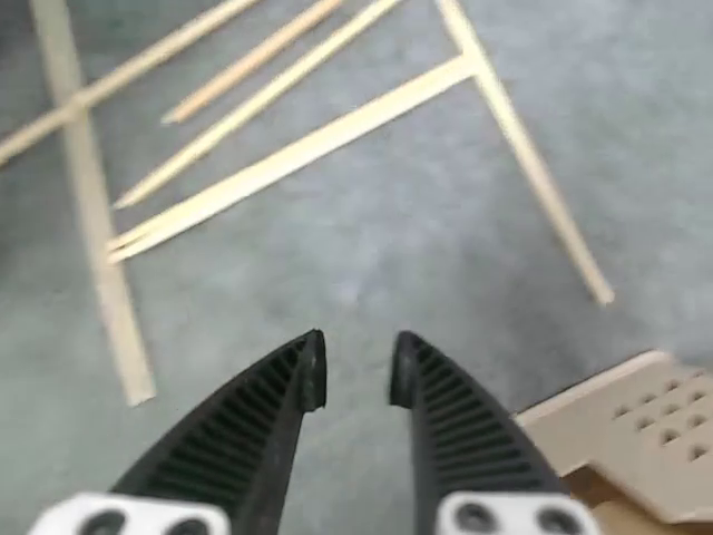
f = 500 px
The straight-line distance between the surface at (22, 44) and the loose chopsticks near (302, 151) is 5.3 inches.
The camera is separated from the loose chopsticks near (302, 151) by 10.0 inches.
In camera coordinates, the surface at (52, 230) has a depth of 9.4 inches.
In camera coordinates, the surface at (453, 215) has a depth of 10.7 inches.
The camera is separated from the surface at (18, 398) by 9.6 inches.
As the crow flies, the surface at (256, 297) to the surface at (577, 268) is 7.1 inches.
From the viewpoint of this photo, the surface at (479, 426) is 3.8 inches away.
